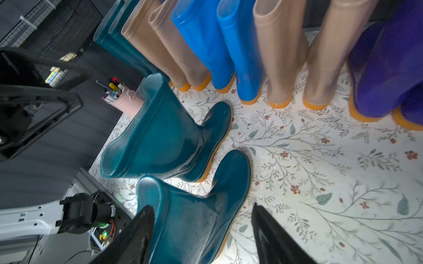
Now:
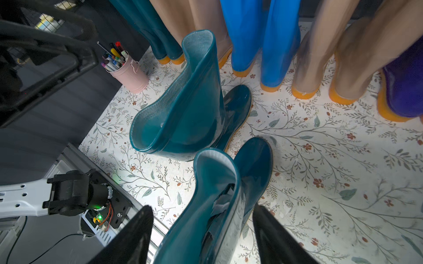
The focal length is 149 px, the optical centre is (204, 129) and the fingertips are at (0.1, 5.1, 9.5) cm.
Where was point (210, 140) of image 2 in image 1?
[187, 157]
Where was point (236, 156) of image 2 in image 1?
[217, 169]
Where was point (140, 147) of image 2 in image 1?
[108, 173]
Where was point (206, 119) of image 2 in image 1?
[172, 141]
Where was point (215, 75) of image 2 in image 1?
[174, 104]
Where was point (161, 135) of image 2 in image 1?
[121, 163]
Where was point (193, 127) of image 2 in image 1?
[159, 151]
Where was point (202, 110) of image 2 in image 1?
[165, 136]
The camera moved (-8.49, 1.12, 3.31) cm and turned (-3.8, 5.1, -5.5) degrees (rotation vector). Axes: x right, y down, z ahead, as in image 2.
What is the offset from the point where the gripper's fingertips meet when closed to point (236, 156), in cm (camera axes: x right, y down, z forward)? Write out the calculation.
In image 1: (217, 169)
Lens distortion: small
With the camera's turn undone = (217, 169) rotated by (3.8, -5.1, 5.5) degrees = (200, 159)
Disparity in x = 200 - 236 = -36 px
Pixels from centre = 200 - 204 = -4 px
Depth = (focal length * move right - pixels from centre * move ahead) / disparity = (149 * (-8.49) - (-4) * 3.31) / (-36) = (-1265.01 - (-13.24)) / (-36) = -1251.77 / (-36) = 34.8 cm
Right of the camera ~ 7.5 cm
Down from the camera ~ 5.9 cm
From the fingertips = (right, down, depth) - fingertips = (7.5, 5.9, 34.8) - (0.1, 5.1, 9.5) = (7.4, 0.8, 25.3) cm
Between the fingers? no
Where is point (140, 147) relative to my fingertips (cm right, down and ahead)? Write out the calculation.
In image 1: (108, 173)
Lens distortion: small
With the camera's turn undone = (108, 173) rotated by (3.8, -5.1, 5.5) degrees = (86, 155)
Disparity in x = 86 - 140 = -54 px
Pixels from centre = 86 - 204 = -118 px
Depth = (focal length * move right - pixels from centre * move ahead) / disparity = (149 * (-8.49) - (-118) * 3.31) / (-54) = (-1265.01 - (-390.58)) / (-54) = -874.43 / (-54) = 16.2 cm
Right of the camera ~ -7.1 cm
Down from the camera ~ 1.8 cm
From the fingertips = (right, down, depth) - fingertips = (-7.1, 1.8, 16.2) - (0.1, 5.1, 9.5) = (-7.2, -3.3, 6.7) cm
Between the fingers? no
